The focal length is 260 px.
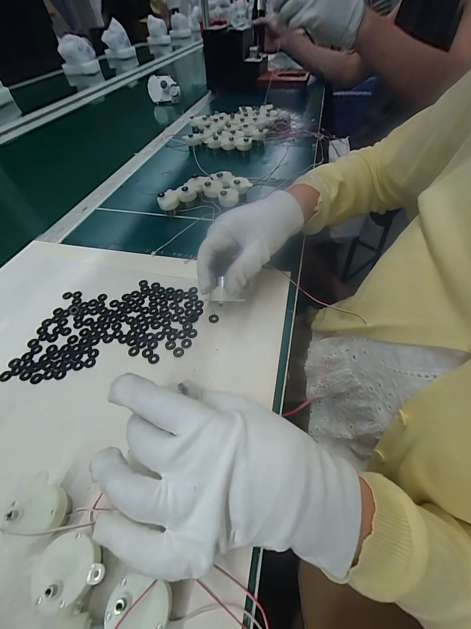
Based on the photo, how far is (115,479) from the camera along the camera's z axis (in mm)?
152

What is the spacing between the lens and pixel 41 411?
0.225m

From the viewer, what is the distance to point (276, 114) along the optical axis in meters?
0.624

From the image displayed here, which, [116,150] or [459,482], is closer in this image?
[459,482]

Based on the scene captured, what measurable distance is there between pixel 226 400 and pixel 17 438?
0.178 meters

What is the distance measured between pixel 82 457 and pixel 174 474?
3.99 inches

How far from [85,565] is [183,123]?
85.2 centimetres

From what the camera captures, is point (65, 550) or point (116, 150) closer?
point (65, 550)

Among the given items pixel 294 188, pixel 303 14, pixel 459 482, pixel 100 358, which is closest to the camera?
pixel 459 482

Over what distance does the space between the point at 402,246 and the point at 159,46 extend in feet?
6.793

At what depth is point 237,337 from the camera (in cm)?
26.6

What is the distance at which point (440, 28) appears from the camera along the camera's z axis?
0.639 meters

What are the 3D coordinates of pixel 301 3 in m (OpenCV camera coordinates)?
(0.111, -0.519, 0.427)

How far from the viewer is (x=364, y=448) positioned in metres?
0.290

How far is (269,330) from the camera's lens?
0.899ft

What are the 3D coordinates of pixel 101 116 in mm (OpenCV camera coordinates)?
(-420, -618, 799)

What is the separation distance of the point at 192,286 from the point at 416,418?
251mm

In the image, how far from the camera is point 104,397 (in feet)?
0.758

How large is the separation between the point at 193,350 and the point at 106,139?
3.094ft

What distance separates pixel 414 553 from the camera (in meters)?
0.147

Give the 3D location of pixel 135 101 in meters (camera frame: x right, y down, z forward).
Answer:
(-0.303, -0.640, 0.770)

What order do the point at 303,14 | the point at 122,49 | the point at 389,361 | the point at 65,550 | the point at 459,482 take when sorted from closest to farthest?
the point at 65,550 → the point at 459,482 → the point at 389,361 → the point at 303,14 → the point at 122,49

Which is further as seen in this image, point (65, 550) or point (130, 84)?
point (130, 84)
